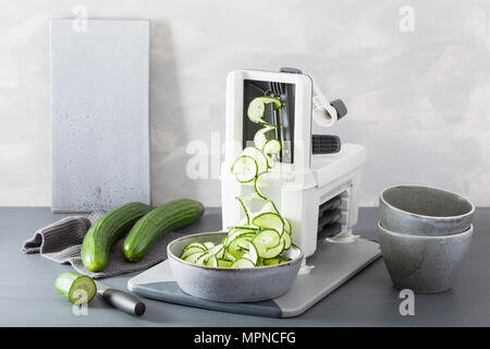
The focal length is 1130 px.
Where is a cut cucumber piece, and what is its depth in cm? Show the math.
Position in the image: (75, 287)
Endpoints: (54, 281), (95, 293)
Span in the image = √((95 - 54)² + (293 - 281)²) = 43 px
Physical span ≈ 5.7 cm
Distance from the camera = focal length · physical span / span in the image = 1130 · 5.7 / 43 = 149.8 cm
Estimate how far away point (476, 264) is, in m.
1.71
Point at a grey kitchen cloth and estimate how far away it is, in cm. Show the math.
Position in the image: (71, 247)
Endpoints: (26, 240), (166, 257)
Span in the image = √((166 - 26)² + (257 - 240)²) = 141 px
Physical span ≈ 21.8 cm
Distance from the camera = focal length · physical span / span in the image = 1130 · 21.8 / 141 = 174.7 cm
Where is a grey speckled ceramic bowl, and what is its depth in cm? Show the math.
Position in the image: (231, 276)
Endpoints: (170, 267), (292, 281)
Span in the image = √((292 - 170)² + (281 - 267)²) = 123 px
Physical span ≈ 16.3 cm
Distance from the camera = focal length · physical span / span in the image = 1130 · 16.3 / 123 = 149.7 cm
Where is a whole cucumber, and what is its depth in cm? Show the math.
Position in the image: (159, 226)
Endpoints: (123, 251), (197, 201)
Span in the image = √((197 - 123)² + (251 - 201)²) = 89 px
Physical span ≈ 14.2 cm
Distance from the camera = focal length · physical span / span in the image = 1130 · 14.2 / 89 = 180.3 cm
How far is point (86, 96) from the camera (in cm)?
196.5
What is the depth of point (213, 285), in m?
1.50
